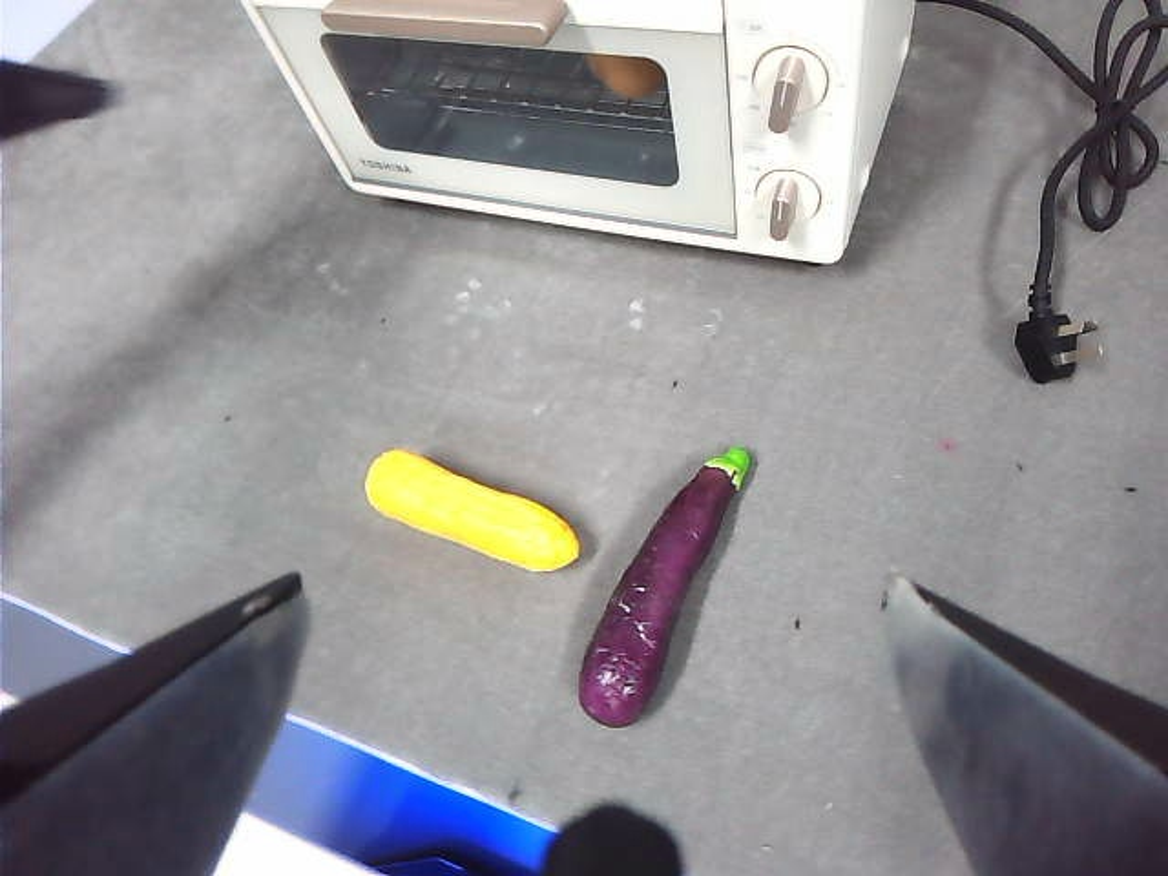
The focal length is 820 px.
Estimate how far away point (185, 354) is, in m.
0.583
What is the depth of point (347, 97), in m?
0.530
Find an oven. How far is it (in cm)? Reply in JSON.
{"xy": [840, 75], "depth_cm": 38.7}
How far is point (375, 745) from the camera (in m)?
0.421
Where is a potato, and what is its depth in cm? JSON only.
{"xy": [625, 75], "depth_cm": 43.4}
